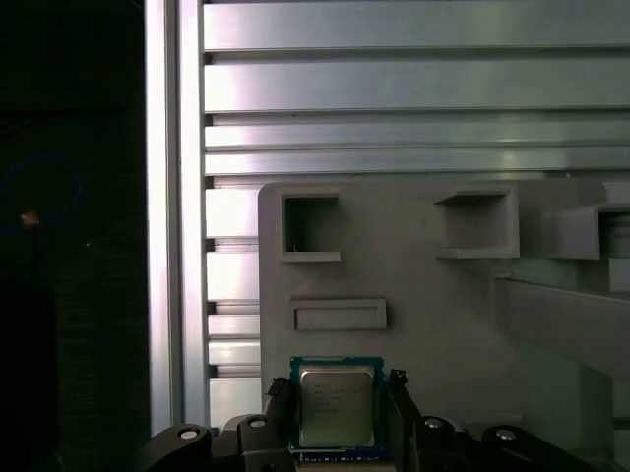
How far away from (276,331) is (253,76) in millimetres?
163

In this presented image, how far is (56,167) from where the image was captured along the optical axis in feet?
3.644

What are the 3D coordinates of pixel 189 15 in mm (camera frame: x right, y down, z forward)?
(-80, -146, 249)

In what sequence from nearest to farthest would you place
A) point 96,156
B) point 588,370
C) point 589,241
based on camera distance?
point 589,241 → point 588,370 → point 96,156

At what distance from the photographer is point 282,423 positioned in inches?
4.56

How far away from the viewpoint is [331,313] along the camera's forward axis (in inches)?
9.09

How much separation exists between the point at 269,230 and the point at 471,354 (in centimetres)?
14.6

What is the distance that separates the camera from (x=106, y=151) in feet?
3.633

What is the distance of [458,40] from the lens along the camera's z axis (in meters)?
0.248

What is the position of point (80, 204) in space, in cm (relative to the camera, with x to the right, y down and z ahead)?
(-66.9, -10.7, 110.9)

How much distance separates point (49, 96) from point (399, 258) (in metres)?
1.264

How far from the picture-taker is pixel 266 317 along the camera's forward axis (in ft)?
0.788

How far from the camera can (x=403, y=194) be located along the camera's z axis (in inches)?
9.49

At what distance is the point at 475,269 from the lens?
24.0 centimetres

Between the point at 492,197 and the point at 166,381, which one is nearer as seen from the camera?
the point at 492,197

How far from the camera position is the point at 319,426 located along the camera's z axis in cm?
15.2

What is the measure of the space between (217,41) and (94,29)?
1.133m

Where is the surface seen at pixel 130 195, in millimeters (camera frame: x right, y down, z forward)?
(-522, -132, 1106)

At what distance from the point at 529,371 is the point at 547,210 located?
10.1 cm

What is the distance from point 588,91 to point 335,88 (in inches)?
6.43

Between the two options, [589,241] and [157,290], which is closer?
[589,241]

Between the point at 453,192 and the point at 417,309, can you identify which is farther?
the point at 417,309

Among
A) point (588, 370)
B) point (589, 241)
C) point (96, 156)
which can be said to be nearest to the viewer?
point (589, 241)
